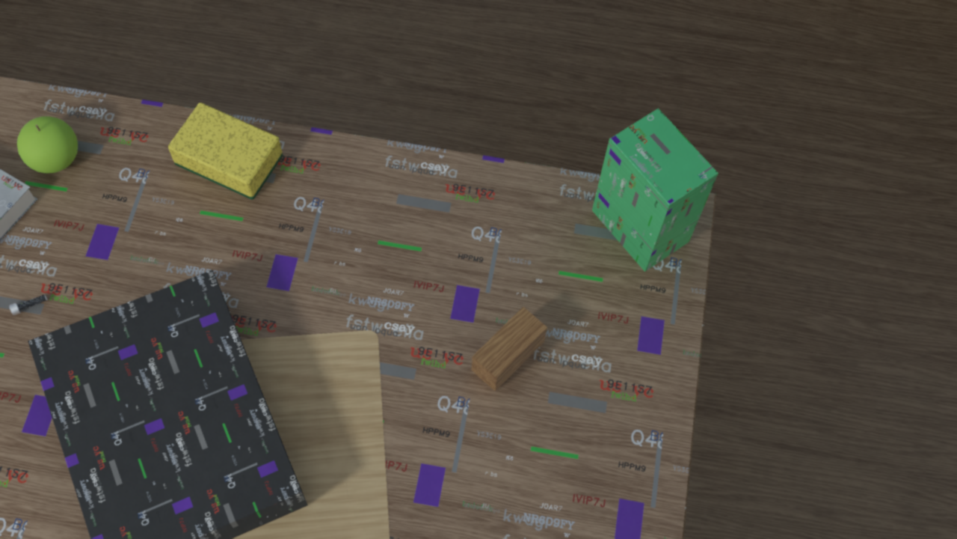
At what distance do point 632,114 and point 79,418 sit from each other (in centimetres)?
145.4

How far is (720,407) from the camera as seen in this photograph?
6.709 ft

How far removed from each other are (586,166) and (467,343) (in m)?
1.082

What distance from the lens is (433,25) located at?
7.858 feet

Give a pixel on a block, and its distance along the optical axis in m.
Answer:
(508, 348), 1.191 m

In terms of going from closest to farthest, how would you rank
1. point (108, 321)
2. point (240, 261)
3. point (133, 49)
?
1. point (108, 321)
2. point (240, 261)
3. point (133, 49)

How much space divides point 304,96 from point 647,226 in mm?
1258

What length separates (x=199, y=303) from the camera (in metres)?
1.188

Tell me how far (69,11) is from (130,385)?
148.8 cm

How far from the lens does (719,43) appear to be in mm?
2395

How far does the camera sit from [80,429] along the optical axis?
3.693ft

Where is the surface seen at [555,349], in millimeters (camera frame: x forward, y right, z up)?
(1235, 83, -87)

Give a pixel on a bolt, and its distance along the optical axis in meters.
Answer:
(27,304), 1.232 meters

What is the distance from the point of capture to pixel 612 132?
90.21 inches

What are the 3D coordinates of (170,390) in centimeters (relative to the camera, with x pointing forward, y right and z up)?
(114.6, -30.9, -12.1)

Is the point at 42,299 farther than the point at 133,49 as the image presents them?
No

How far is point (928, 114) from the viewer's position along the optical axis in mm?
2333

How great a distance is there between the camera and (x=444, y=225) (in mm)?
1298
